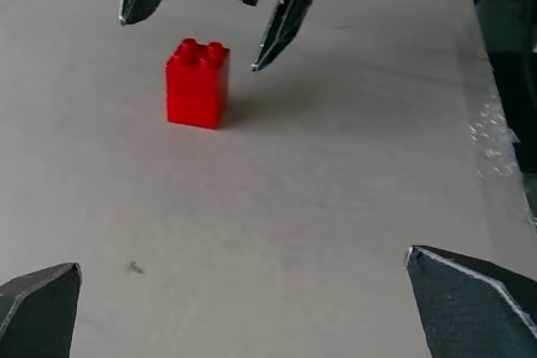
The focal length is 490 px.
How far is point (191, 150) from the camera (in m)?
0.271
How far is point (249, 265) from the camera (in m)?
0.212
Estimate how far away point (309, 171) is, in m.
0.258
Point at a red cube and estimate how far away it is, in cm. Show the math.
Pixel: (197, 82)
Edge pixels: (194, 125), (198, 42)
Span in pixels = √((198 - 194)² + (125 - 42)²) = 83 px
True span ≈ 4.5 cm
Depth = focal length × true span / span in pixels = 490 × 4.5 / 83 = 26.6 cm
